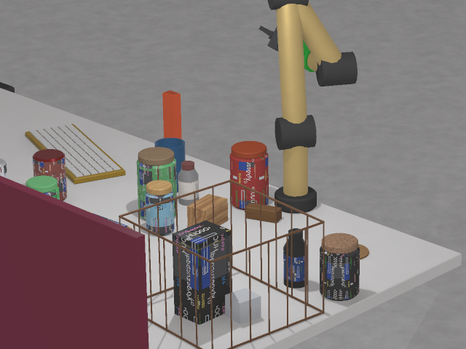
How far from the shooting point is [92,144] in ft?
15.056

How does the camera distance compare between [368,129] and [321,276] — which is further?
[368,129]

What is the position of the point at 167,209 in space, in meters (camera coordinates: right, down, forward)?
(-0.144, 0.076, 4.080)

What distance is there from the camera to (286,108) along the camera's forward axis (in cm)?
415.3

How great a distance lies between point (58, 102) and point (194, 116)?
549mm

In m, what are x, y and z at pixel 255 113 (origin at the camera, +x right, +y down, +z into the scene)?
(0.085, -0.226, 6.927)

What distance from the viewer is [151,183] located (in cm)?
409.2

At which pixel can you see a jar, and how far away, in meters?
(249, 173), 4.190 meters

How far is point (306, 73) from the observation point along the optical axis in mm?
7345

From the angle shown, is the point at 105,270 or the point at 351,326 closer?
the point at 105,270

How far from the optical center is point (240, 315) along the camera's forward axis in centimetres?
369.0

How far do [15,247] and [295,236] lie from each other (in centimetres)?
60.9

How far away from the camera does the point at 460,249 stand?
5766mm

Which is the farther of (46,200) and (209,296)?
(209,296)

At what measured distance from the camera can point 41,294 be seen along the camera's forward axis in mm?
3514

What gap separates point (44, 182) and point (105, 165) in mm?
409

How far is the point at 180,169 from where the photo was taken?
4.320 metres

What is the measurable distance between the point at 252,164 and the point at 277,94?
295.3 centimetres
